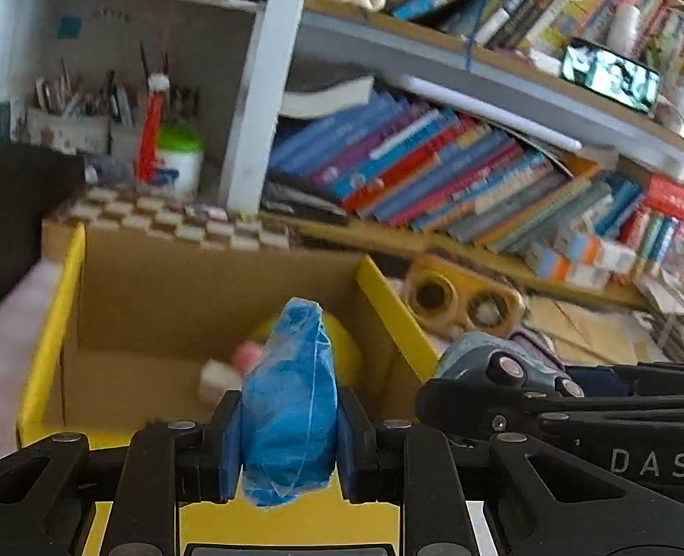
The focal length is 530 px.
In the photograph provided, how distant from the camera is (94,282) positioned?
0.382m

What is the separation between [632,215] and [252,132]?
2.184 ft

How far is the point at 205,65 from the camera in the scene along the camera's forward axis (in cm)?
81.6

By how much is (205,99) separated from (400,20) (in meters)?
0.380

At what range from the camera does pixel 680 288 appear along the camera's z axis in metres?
0.780

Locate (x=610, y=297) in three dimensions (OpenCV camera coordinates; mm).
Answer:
(462, 34, 820)

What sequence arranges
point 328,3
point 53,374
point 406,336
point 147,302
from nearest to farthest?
point 53,374
point 406,336
point 147,302
point 328,3

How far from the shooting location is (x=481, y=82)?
0.787m

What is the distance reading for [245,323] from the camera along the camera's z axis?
438mm

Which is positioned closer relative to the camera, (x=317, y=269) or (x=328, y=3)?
(x=317, y=269)

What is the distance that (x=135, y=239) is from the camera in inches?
14.93

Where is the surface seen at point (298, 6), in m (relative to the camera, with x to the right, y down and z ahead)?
(-0.045, -0.319, 0.563)

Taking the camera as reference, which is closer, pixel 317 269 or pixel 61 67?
pixel 317 269

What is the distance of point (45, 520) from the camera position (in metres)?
0.061

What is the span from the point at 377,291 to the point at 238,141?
0.314 meters

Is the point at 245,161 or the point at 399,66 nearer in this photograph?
the point at 245,161

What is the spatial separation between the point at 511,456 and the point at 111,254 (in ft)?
1.176

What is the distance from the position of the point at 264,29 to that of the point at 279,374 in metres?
0.546

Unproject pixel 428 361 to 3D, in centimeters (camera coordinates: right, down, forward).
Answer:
(5.7, 5.4, 33.9)

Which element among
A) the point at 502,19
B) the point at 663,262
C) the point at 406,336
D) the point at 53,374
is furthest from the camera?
the point at 663,262

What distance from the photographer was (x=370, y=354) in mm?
413

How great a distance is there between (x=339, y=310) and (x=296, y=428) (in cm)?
33.8

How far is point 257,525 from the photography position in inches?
10.00
